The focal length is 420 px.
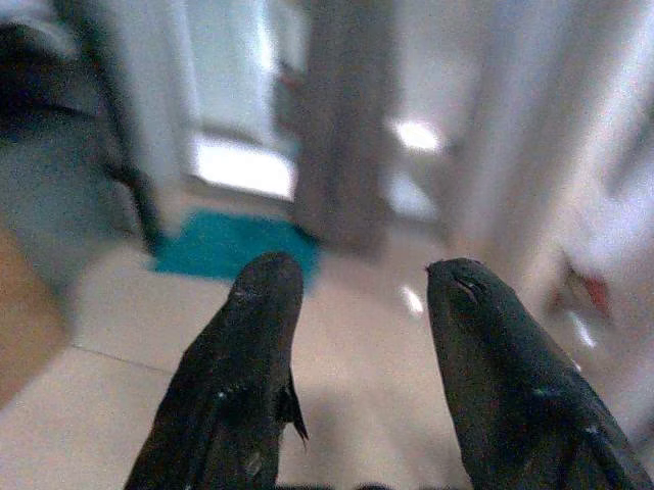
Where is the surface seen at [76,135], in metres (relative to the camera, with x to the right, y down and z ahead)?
(-0.613, -0.261, 0.997)

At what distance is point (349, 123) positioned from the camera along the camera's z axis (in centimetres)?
102.5

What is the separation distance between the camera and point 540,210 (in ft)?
3.080

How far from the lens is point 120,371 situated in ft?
3.060

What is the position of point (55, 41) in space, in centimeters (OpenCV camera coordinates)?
(-57.9, -42.7, 87.4)

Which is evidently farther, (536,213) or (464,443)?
(536,213)

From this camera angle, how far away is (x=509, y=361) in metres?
0.064

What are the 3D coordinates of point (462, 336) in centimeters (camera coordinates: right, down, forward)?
(2.5, 1.8, 7.9)

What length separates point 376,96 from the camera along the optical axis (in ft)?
3.186

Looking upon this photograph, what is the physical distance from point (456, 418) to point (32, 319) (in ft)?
3.394

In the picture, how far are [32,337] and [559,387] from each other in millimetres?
1077

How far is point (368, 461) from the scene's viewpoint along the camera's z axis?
0.844 m

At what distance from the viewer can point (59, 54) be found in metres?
0.920

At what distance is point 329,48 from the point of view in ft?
3.170

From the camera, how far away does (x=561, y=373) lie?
6.1cm

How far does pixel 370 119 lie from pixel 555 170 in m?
0.429

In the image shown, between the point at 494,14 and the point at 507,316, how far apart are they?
3.850 ft

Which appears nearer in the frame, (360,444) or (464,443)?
(464,443)

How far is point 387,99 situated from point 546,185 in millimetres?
405

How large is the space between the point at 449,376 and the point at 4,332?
3.365ft
